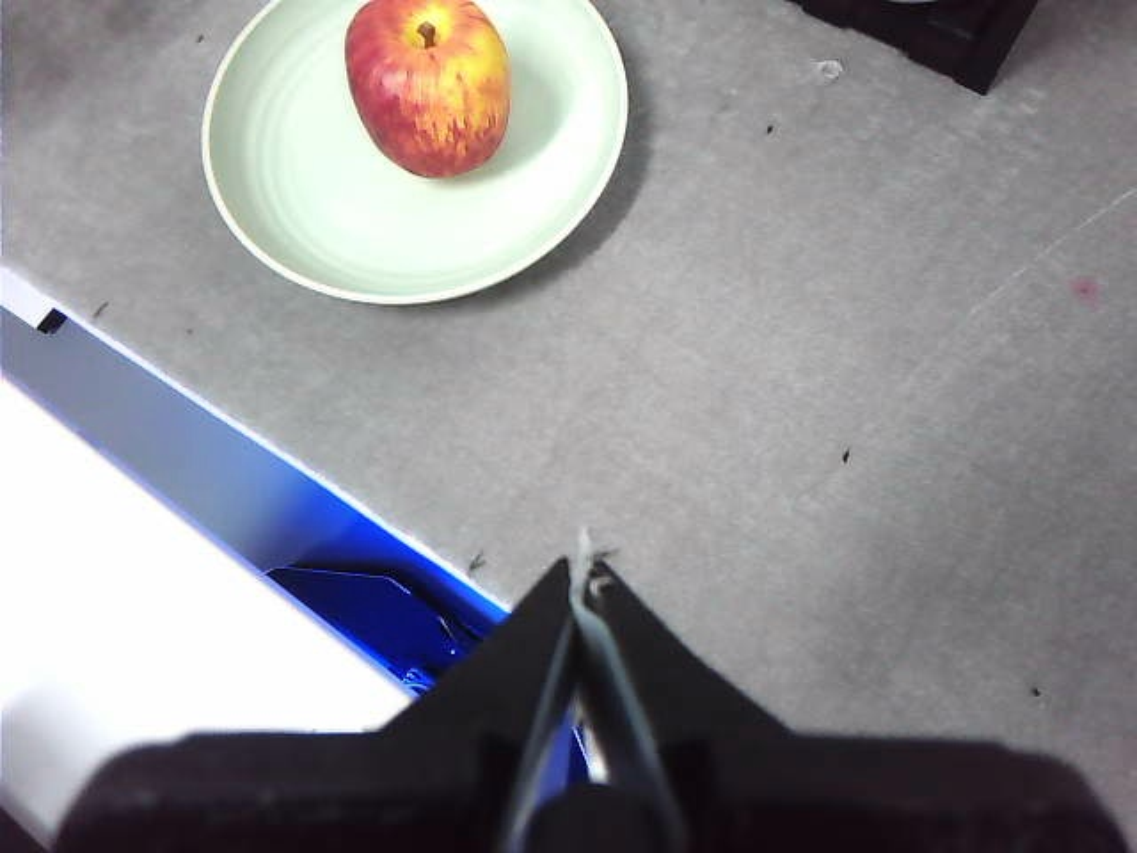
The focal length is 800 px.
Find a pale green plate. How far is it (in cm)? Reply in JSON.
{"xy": [345, 223], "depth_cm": 38.2}
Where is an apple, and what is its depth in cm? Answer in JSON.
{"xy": [429, 61], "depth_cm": 32.5}
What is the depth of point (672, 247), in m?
0.375
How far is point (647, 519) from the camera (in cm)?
33.8
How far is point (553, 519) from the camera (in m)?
0.341
